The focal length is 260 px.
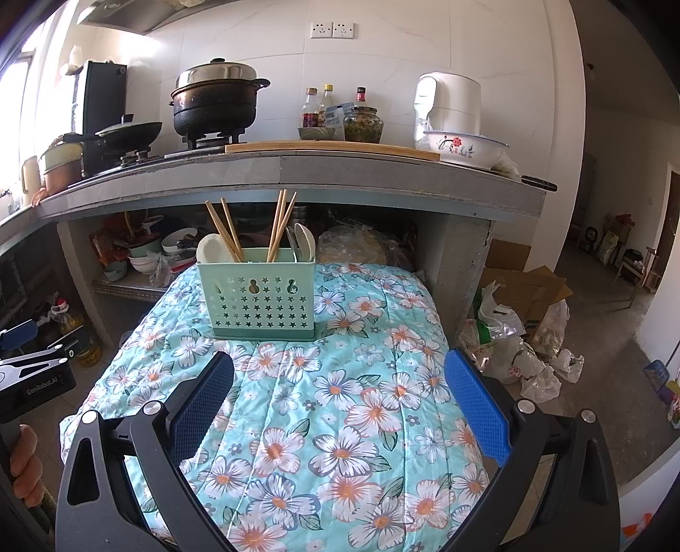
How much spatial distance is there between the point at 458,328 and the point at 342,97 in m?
0.933

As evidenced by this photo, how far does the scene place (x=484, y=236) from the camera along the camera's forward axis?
1.888 feet

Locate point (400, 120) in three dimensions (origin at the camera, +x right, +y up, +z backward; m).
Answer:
(0.248, 0.633, -0.872)

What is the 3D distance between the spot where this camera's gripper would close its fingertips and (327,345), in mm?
288

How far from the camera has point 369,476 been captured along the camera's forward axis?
230 millimetres

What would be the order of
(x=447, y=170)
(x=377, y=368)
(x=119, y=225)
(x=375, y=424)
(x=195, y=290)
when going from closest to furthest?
(x=375, y=424) < (x=377, y=368) < (x=447, y=170) < (x=195, y=290) < (x=119, y=225)

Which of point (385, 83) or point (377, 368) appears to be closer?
point (377, 368)

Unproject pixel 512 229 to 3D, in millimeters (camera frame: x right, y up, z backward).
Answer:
(885, 258, -1086)

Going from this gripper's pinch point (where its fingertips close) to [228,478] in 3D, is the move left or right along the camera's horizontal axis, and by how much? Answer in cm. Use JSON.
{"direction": "left", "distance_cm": 12.5}

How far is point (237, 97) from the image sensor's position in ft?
1.877

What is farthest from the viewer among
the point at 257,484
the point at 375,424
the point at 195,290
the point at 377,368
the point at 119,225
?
the point at 119,225

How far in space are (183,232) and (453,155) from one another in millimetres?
936

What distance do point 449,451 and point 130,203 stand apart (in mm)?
873

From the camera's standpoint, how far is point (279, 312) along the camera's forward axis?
0.406 metres

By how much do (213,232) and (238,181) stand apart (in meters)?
0.491

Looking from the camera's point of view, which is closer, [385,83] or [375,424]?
[375,424]

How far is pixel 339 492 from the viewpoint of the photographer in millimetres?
214

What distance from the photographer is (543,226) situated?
1060 mm

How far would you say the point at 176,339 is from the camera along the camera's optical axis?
1.282 ft

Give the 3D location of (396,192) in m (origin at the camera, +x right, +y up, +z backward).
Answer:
(0.118, 0.173, -0.488)

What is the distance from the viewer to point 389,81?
0.792 meters

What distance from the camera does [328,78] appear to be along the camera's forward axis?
0.798 meters

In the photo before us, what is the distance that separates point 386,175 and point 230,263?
0.329 m

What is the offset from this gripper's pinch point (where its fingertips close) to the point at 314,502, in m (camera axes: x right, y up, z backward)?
(-0.025, -0.199, -0.073)

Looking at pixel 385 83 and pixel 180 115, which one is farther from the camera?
pixel 385 83

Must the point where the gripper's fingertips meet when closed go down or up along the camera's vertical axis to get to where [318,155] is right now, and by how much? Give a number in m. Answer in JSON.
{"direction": "up", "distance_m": 0.277}

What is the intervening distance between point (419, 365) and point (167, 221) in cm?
125.0
